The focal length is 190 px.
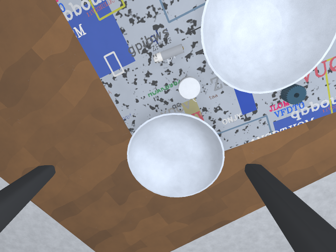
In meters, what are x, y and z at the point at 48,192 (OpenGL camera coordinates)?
(-0.279, -0.154, -0.453)

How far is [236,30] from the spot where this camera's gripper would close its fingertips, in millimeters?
295

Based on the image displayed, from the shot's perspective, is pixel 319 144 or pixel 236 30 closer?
pixel 236 30

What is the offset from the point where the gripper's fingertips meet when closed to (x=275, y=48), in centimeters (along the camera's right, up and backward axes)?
(18.0, 14.4, -21.7)

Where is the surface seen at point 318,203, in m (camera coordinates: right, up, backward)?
(1.166, -0.600, -1.505)

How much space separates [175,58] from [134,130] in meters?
0.157

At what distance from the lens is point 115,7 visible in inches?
11.89

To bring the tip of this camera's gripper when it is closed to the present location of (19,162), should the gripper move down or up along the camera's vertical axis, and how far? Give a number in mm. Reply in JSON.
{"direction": "down", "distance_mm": 59}

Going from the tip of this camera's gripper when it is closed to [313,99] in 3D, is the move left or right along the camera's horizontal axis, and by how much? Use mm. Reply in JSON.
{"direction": "right", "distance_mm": 264}

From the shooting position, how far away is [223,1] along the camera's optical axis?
27.5cm

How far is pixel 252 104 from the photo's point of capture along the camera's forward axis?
349 mm

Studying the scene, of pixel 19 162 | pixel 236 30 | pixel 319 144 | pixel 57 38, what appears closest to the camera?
pixel 236 30

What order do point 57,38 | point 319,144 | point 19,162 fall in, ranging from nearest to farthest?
point 57,38 < point 319,144 < point 19,162

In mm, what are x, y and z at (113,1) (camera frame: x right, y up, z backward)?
(-85, 192, -299)

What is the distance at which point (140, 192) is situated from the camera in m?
0.440

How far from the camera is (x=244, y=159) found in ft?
1.296

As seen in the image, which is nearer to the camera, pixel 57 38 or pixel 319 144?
pixel 57 38

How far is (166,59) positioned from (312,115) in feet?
0.926

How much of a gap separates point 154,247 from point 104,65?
46.3cm

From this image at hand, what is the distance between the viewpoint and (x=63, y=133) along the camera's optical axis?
393mm

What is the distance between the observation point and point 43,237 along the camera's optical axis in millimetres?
1805

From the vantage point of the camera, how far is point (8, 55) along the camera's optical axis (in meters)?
0.339

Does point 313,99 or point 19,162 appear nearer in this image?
point 313,99

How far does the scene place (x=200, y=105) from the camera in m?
0.355

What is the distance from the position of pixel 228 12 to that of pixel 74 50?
258mm

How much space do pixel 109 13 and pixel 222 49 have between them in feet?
0.615

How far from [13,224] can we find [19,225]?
0.165 ft
